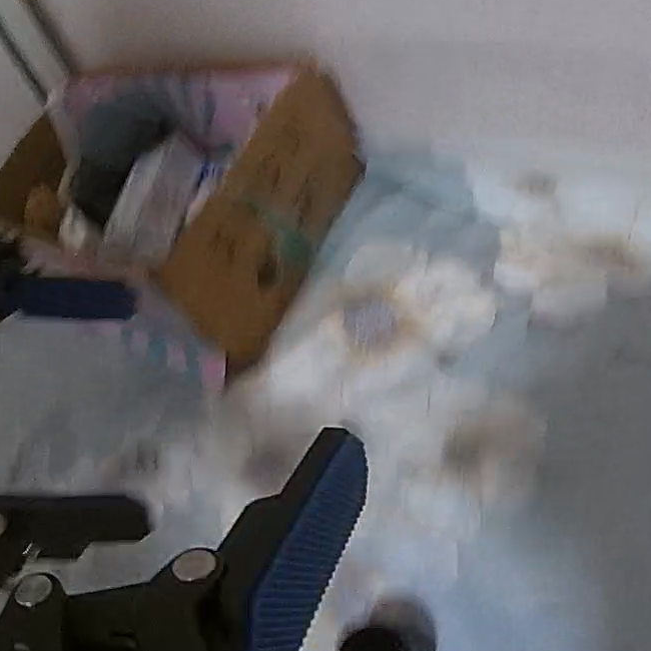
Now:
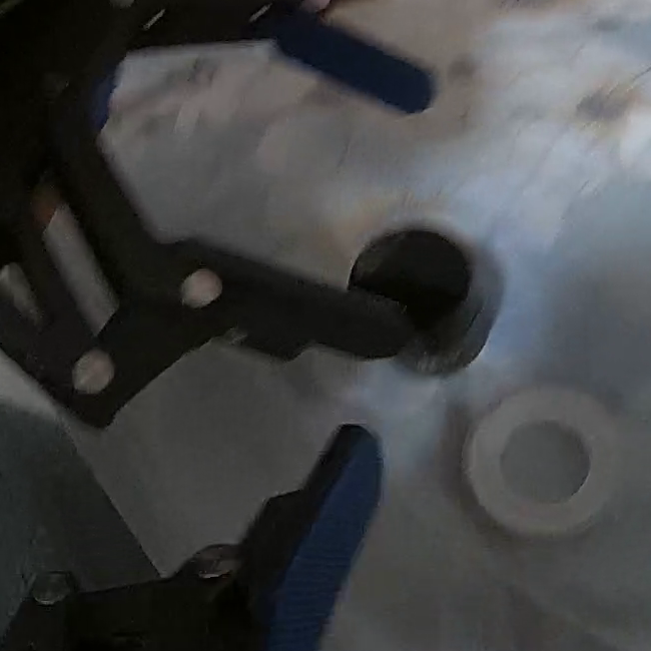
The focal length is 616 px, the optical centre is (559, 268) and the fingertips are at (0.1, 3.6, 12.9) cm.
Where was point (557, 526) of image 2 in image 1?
out of view
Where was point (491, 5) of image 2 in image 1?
[349, 356]
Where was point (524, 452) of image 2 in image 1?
out of view
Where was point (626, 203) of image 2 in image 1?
[501, 538]
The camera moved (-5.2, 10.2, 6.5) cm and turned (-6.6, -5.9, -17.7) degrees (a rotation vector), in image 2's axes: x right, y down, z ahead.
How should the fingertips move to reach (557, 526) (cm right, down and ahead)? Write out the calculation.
Same point in image 1: out of view, so can't triangulate
Estimated depth: about 15.0 cm
Right of the camera: about -0.1 cm
Down from the camera: about 6.7 cm
Offset = (right, down, depth) - fingertips = (-0.1, 6.7, 15.0) - (0.1, 3.6, 12.9) = (-0.2, 3.1, 2.1) cm
Between the fingers? no
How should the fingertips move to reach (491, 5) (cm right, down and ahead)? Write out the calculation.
Same point in image 1: (349, 356)
Lens distortion: too large to triangulate
Estimated depth: about 26.7 cm
Right of the camera: about -3.2 cm
Down from the camera: about -12.2 cm
Offset = (right, down, depth) - fingertips = (-3.2, -12.2, 26.7) - (0.1, 3.6, 12.9) = (-3.3, -15.8, 13.8) cm
Between the fingers? no
